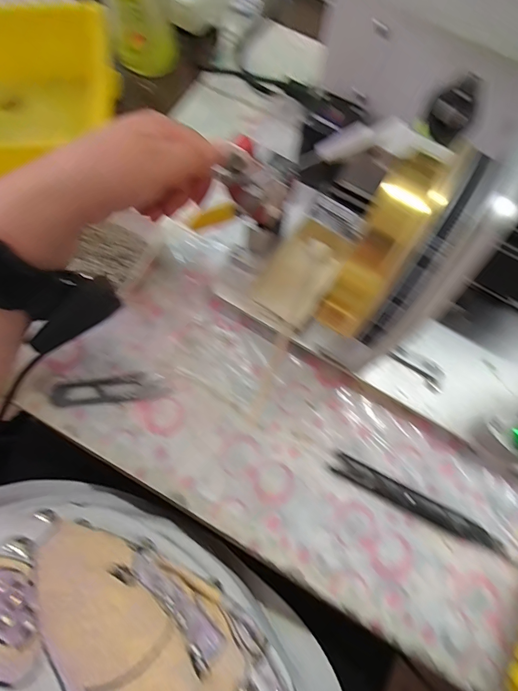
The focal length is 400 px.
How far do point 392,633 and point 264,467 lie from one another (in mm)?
153

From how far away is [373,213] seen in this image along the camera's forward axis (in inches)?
7.69

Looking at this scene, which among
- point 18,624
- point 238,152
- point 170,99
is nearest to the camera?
point 18,624

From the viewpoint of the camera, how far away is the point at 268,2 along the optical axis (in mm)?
517

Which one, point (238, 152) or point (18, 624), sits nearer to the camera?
point (18, 624)

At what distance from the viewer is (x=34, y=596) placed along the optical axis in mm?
181

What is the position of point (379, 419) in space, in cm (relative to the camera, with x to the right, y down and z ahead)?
(10.5, 6.5, 34.8)

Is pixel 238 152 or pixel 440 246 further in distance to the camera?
pixel 238 152

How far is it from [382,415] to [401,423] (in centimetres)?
1.7

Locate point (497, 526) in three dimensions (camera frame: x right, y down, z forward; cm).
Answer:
(19.3, 14.7, 32.3)

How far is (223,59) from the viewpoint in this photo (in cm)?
46.9

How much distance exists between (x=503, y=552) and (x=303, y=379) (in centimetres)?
20.6

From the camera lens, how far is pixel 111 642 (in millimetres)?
193

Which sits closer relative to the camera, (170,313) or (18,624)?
(18,624)

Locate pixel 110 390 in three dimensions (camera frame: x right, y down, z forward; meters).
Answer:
(-0.128, 0.039, 0.344)

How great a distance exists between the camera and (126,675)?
7.38 inches

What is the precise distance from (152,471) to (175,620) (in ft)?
0.41

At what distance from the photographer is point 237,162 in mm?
256

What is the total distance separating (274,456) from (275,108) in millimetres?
371

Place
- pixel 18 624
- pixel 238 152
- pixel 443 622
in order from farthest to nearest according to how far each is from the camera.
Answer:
1. pixel 443 622
2. pixel 238 152
3. pixel 18 624

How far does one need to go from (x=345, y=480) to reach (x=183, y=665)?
17.8cm

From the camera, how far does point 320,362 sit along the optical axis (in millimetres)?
359

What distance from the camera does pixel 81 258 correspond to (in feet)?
1.20
